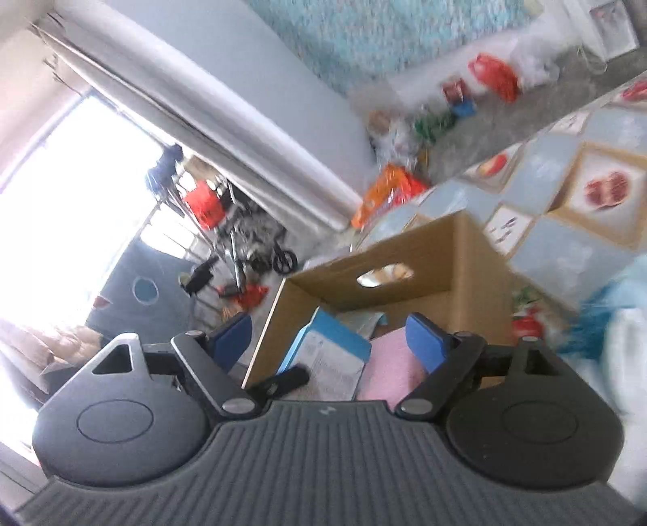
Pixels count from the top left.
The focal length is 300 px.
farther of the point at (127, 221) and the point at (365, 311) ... point at (127, 221)
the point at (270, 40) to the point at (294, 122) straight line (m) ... 0.5
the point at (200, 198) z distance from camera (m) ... 1.8
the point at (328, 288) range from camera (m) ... 0.4
